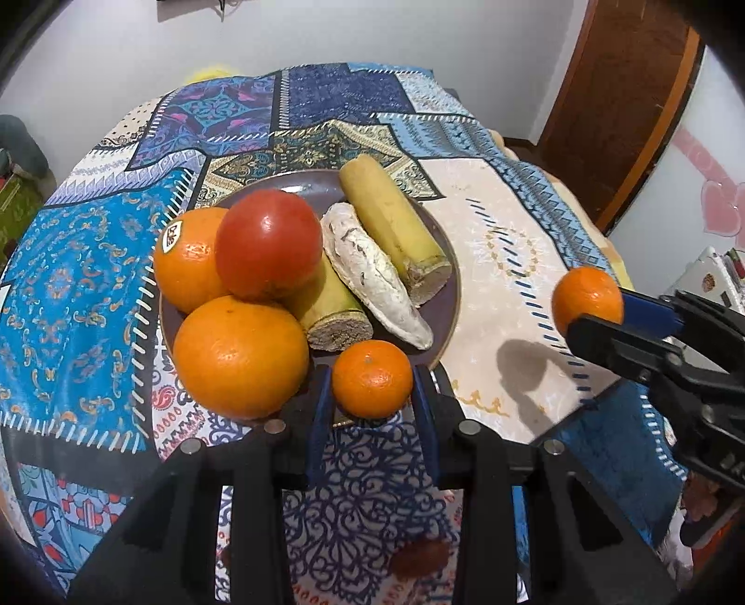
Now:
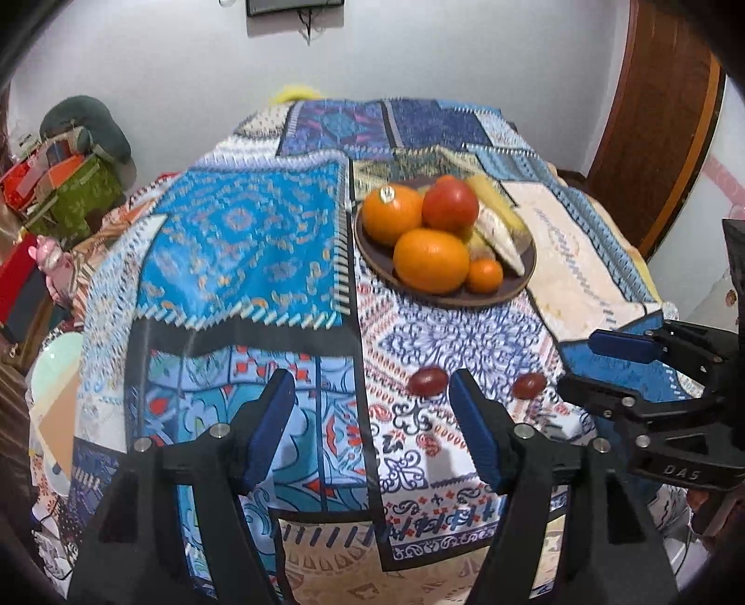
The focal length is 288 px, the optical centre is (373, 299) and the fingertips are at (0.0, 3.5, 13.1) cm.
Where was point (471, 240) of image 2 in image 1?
[319, 303]
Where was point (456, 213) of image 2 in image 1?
[265, 267]
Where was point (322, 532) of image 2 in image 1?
out of view
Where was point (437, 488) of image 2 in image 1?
out of view
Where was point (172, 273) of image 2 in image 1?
[13, 369]
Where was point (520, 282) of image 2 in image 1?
[424, 361]
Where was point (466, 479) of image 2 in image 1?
out of view
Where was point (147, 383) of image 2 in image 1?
out of view
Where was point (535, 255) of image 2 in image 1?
[458, 295]
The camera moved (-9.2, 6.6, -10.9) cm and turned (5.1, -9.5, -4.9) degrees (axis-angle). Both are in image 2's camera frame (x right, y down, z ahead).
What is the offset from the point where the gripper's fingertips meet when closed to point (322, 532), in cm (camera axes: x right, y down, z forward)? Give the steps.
Same point in image 1: out of view, so can't triangulate
Estimated depth ≈ 11.9 cm
Right of the camera ≈ -2.8 cm
Down from the camera ≈ 13.0 cm
Offset = (right, down, depth) - fingertips = (-2.8, 13.0, 11.9) - (0.0, 3.5, 13.1) = (-2.8, 9.5, -1.2) cm
Is that point where the fingertips would close? no
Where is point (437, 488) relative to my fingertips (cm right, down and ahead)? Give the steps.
Same point in image 1: out of view, so can't triangulate
Estimated depth ≈ 14.2 cm
Right of the camera ≈ 3.8 cm
Down from the camera ≈ 11.3 cm
Offset = (right, down, depth) - fingertips = (3.8, 11.3, 14.2) - (0.0, 3.5, 13.1) = (3.8, 7.8, 1.1) cm
Is that point where the fingertips would close? no
